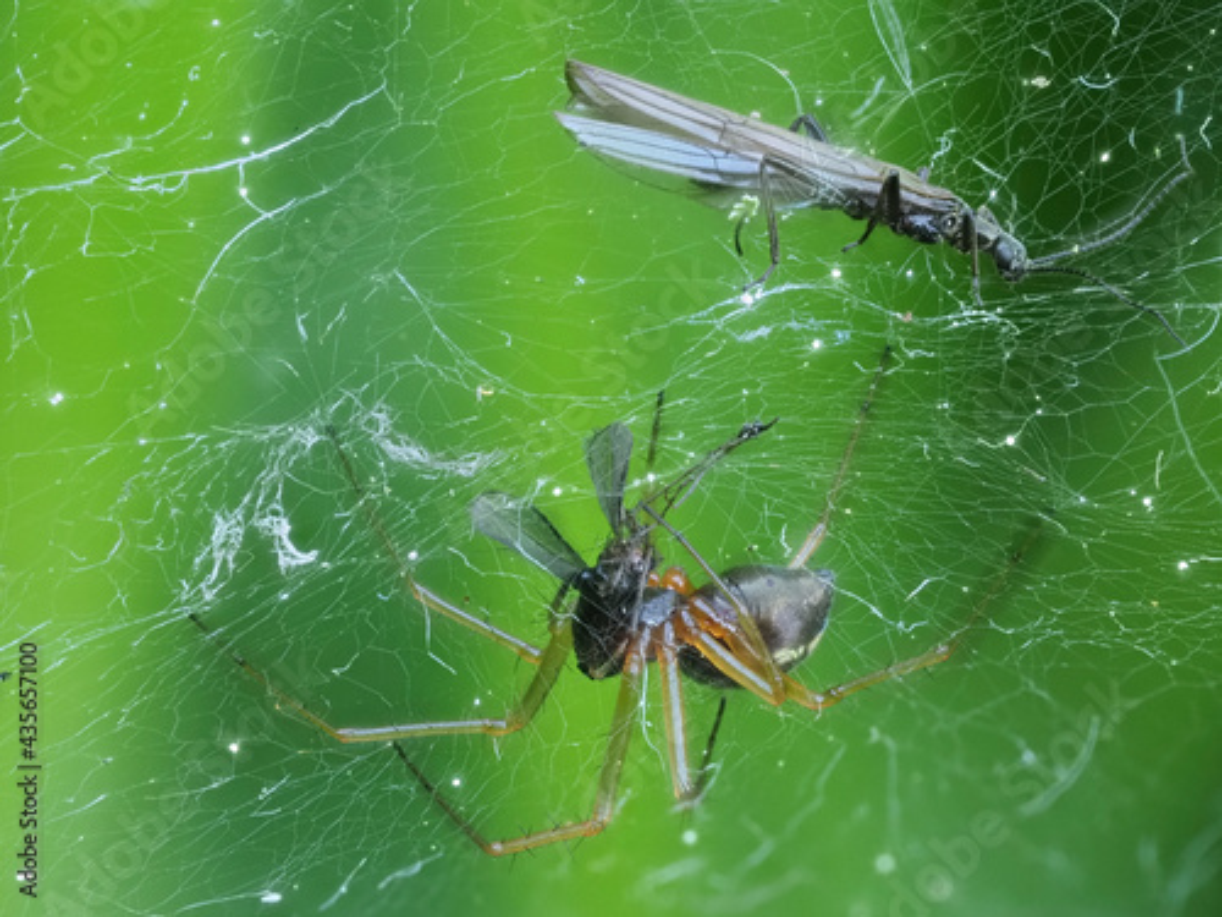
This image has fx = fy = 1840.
Prompt: Range to the spider at 639,627 in inches?
Response: 1.3 in

Prompt: Give the depth of the spot at 167,326 relative to the camera. [inches]
Response: 1.4 in

Prompt: Compute the depth of the spot at 216,113 in camera coordinates. [inches]
Response: 1.4 in

Prompt: Kindly provide the distance between the spot at 216,113 and the spider at 639,627. [inches]
Response: 0.5 in

Prompt: How far is the spot at 499,13 from me, looking through this camera in inches?
Response: 1.4 in

Prompt: Check whether the distance from the camera to the spot at 783,453 is below 1 in.
Response: no

